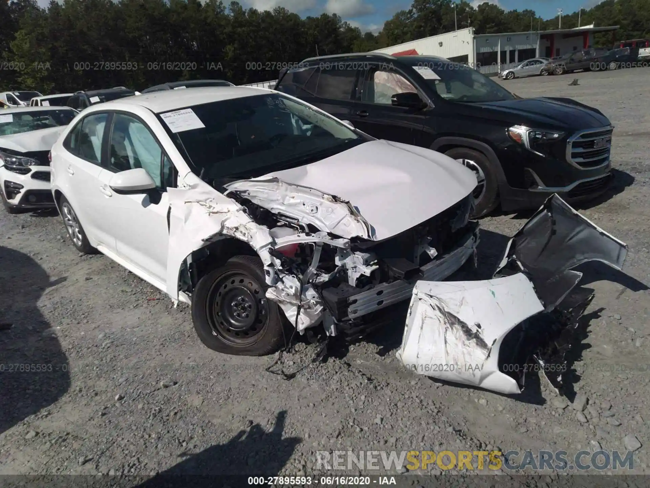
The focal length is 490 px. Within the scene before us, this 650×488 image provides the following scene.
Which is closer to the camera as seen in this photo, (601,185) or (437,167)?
(437,167)

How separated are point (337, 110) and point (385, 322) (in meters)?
4.24

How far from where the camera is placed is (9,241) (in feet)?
22.5

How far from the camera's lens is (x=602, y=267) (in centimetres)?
428

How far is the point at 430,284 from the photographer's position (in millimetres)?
2961

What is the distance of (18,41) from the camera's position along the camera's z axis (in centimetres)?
3922

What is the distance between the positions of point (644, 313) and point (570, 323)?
1007 mm

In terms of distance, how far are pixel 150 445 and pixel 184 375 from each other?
2.16ft

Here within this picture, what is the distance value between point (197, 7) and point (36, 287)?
54.2 meters

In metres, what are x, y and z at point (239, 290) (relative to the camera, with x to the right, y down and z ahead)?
(-0.59, 0.33, 3.40)

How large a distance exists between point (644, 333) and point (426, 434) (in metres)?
1.81

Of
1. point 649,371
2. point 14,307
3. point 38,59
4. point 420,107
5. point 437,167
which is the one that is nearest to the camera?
point 649,371

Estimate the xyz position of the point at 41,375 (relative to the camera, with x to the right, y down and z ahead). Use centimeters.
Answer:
(-212, 98, 366)

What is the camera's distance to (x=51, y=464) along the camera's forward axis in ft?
9.11

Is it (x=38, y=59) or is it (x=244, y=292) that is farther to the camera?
(x=38, y=59)

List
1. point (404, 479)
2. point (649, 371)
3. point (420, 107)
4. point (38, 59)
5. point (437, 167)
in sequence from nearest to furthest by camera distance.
point (404, 479), point (649, 371), point (437, 167), point (420, 107), point (38, 59)

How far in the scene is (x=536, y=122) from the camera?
516 centimetres

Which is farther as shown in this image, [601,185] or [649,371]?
[601,185]

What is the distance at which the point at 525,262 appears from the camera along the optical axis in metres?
3.72

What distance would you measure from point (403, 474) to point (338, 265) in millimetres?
1200

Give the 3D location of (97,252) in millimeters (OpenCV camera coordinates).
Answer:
(-2722, 107, 5840)

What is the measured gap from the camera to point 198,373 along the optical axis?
3.45m

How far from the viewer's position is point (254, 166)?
12.2 ft
